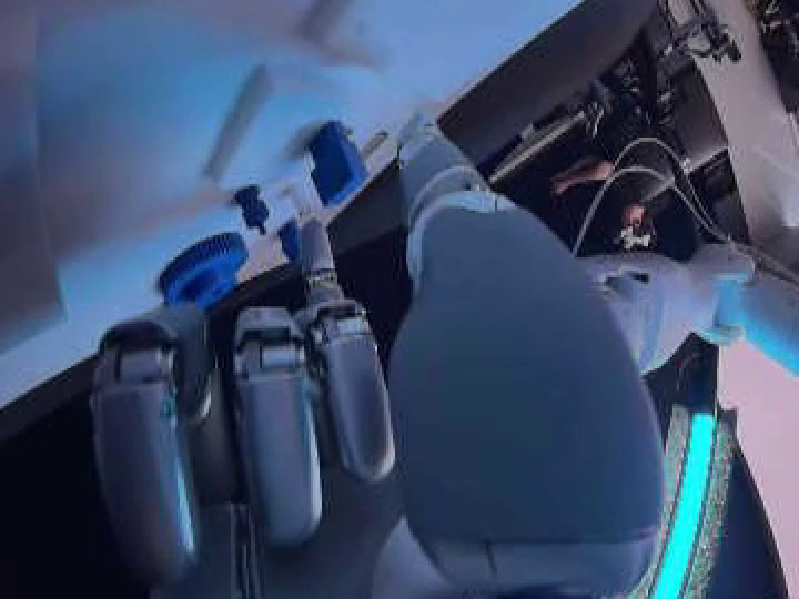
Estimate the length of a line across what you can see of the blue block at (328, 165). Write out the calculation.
Actual span ≈ 2.4 cm
Edge pixels: (311, 174), (359, 151)
Span in pixels = √((359 − 311)² + (174 − 151)²) = 53 px
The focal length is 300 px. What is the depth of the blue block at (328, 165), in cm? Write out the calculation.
Distance = focal length × actual span / span in pixels = 300 × 2.4 / 53 = 13.6 cm
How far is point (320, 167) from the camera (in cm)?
13.2
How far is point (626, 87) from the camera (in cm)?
46.2
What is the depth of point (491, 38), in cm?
14.4
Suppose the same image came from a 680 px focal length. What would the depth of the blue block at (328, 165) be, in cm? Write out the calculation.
Distance = focal length × actual span / span in pixels = 680 × 2.4 / 53 = 30.8 cm
